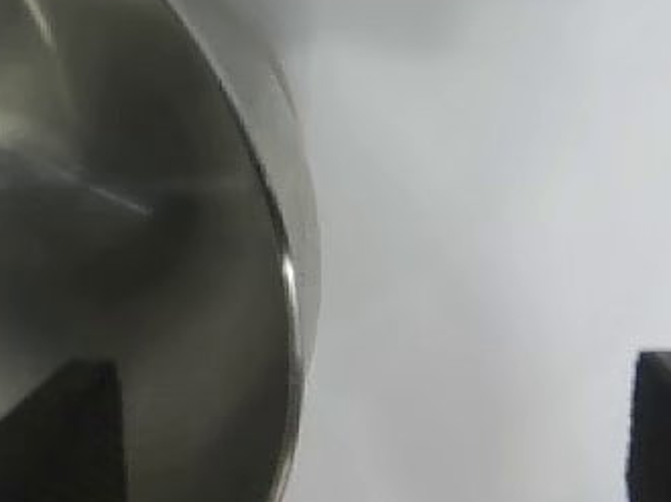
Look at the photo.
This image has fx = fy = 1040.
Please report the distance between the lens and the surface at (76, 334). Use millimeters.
303 mm
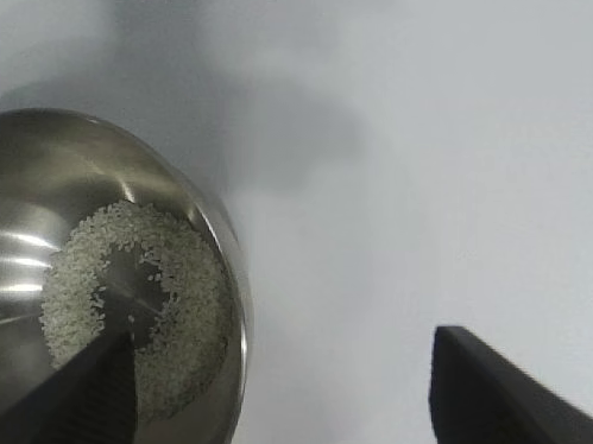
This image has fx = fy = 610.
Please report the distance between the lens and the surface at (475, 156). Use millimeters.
322 mm
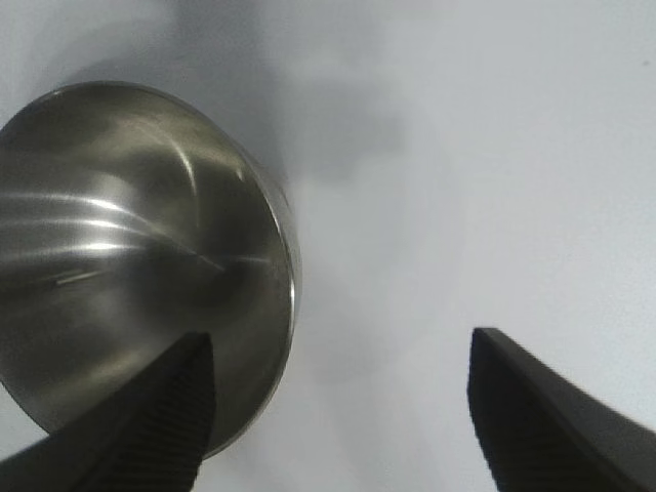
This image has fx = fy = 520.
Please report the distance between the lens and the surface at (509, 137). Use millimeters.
307 mm
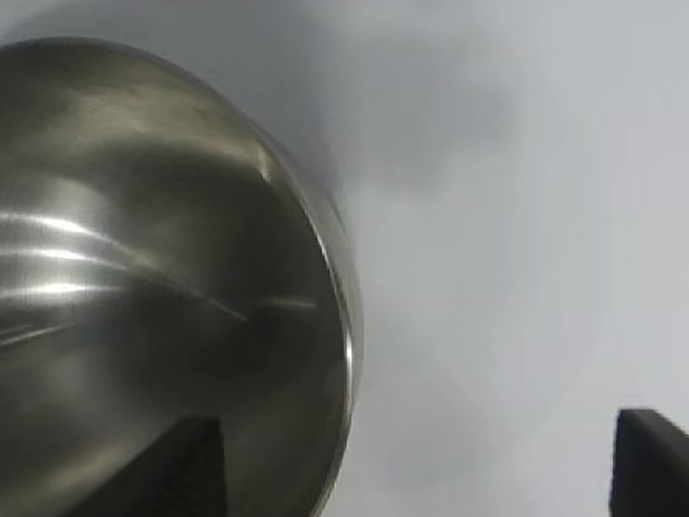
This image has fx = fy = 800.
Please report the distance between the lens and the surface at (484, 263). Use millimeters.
322 mm
